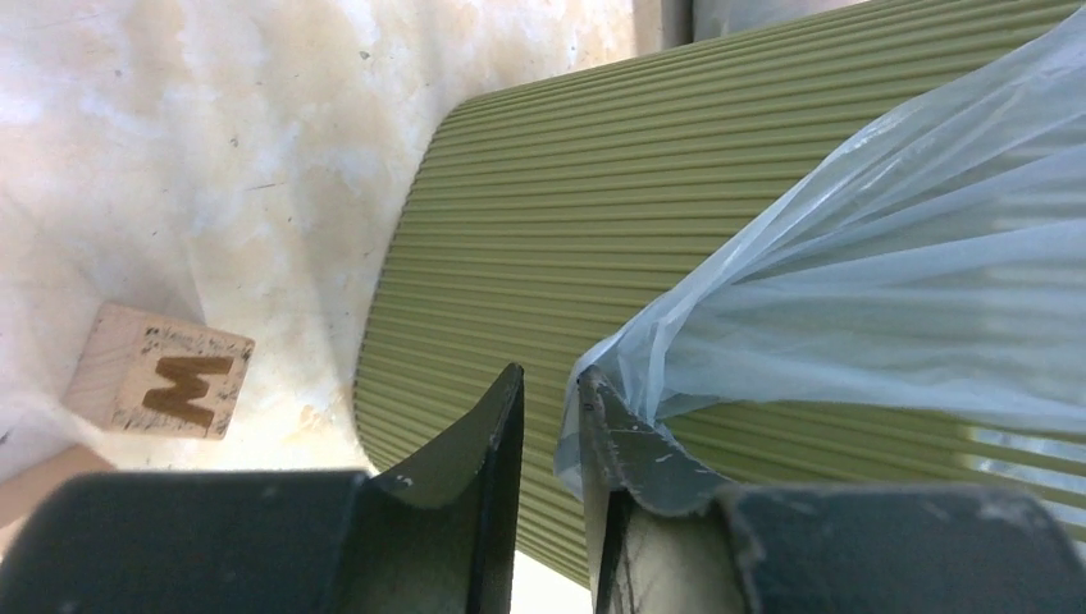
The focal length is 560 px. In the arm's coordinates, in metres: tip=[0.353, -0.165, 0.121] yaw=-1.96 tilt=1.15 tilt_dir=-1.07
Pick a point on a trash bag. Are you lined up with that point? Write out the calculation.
Trash bag: at (891, 294)
Where the gripper would land, going straight down: (552, 378)
Offset right in the image ≈ 0.013 m
Offset up in the image ≈ 0.025 m
Image right, in the arm's axes = (cos(yaw), sin(yaw)) = (cos(-1.96), sin(-1.96)) = (-0.379, -0.925)
Image up, in the arm's axes = (-sin(yaw), cos(yaw)) = (0.925, -0.379)
Move = offset right × image right + offset up × image up = 0.013 × (-0.379, -0.925) + 0.025 × (0.925, -0.379) = (0.018, -0.021) m
Goal = tip + move = (0.353, -0.165) + (0.018, -0.021) = (0.371, -0.186) m
Length of the move = √(0.018² + (-0.021)²) = 0.028 m
Lined up (within 0.02 m)? 0.028 ≥ 0.02, so no
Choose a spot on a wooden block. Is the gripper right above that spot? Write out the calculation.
Wooden block: at (160, 371)
Where the gripper would land, going straight down: (552, 378)
Offset right in the image ≈ -0.065 m
Offset up in the image ≈ 0.004 m
Image right, in the arm's axes = (cos(yaw), sin(yaw)) = (cos(-1.96), sin(-1.96)) = (-0.379, -0.925)
Image up, in the arm's axes = (-sin(yaw), cos(yaw)) = (0.925, -0.379)
Move = offset right × image right + offset up × image up = -0.065 × (-0.379, -0.925) + 0.004 × (0.925, -0.379) = (0.028, 0.059) m
Goal = tip + move = (0.353, -0.165) + (0.028, 0.059) = (0.381, -0.106) m
Length of the move = √(0.028² + 0.059²) = 0.065 m
Lined up (within 0.02 m)? 0.065 ≥ 0.02, so no
